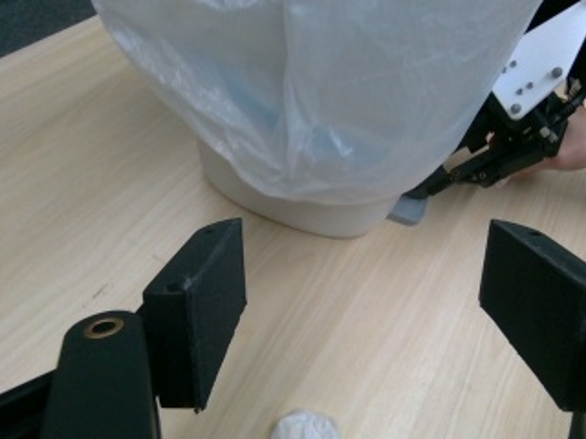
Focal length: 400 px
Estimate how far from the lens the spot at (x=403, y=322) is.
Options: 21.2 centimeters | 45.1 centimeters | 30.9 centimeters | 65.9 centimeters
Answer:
30.9 centimeters
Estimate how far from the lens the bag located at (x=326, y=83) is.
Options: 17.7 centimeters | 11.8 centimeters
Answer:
17.7 centimeters
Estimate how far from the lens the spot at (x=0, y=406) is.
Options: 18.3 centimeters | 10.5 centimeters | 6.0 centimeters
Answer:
6.0 centimeters
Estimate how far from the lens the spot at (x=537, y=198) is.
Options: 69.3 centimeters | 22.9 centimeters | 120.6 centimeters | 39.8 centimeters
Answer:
39.8 centimeters
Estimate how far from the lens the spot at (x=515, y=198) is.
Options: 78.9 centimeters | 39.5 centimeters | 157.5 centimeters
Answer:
39.5 centimeters
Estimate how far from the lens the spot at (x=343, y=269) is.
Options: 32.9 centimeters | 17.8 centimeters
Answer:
32.9 centimeters
